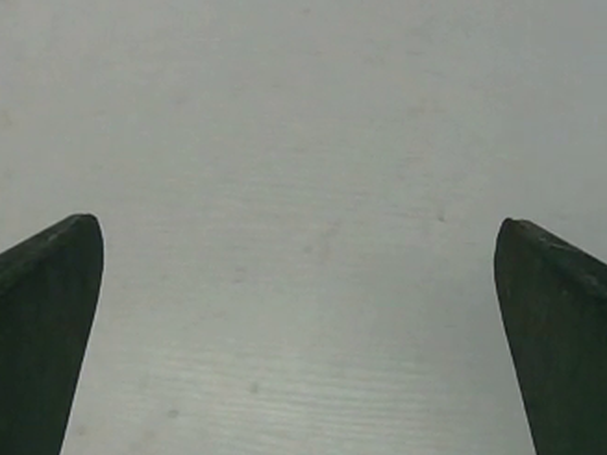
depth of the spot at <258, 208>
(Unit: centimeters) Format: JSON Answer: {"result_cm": 36.2}
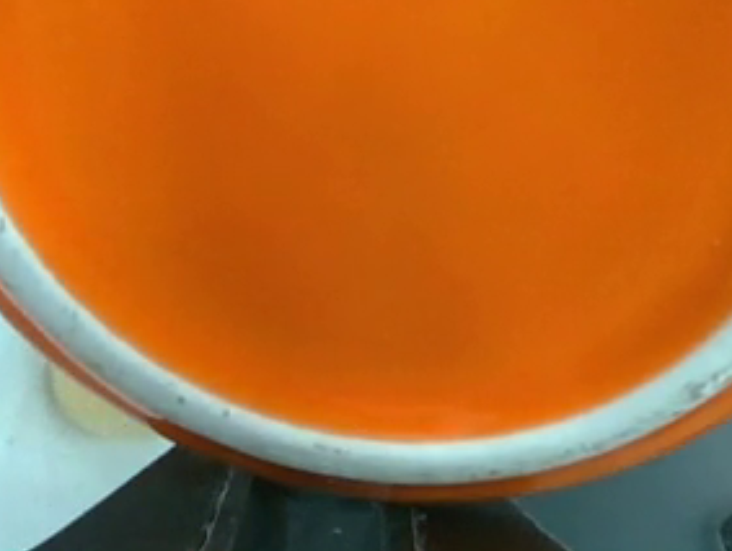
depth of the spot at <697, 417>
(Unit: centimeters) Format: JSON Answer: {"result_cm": 8.4}
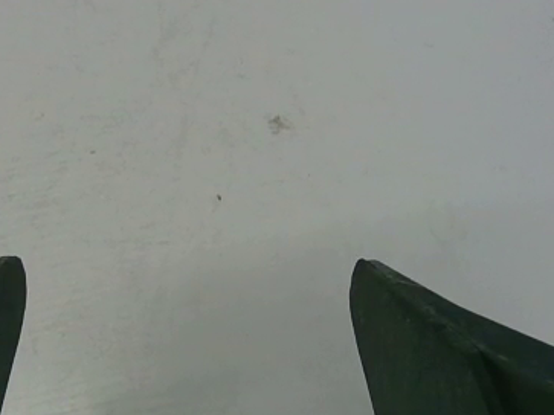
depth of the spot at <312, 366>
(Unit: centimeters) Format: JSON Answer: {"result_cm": 23.9}
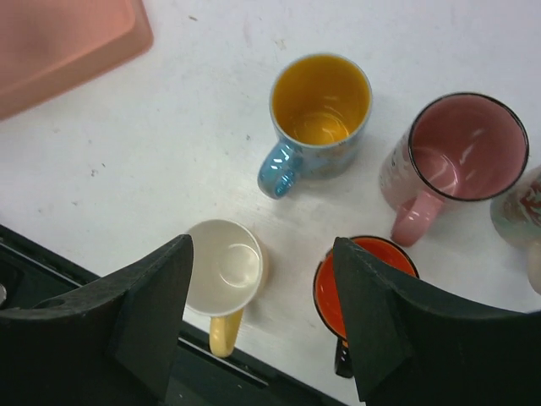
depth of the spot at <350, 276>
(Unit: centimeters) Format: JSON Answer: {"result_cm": 12.1}
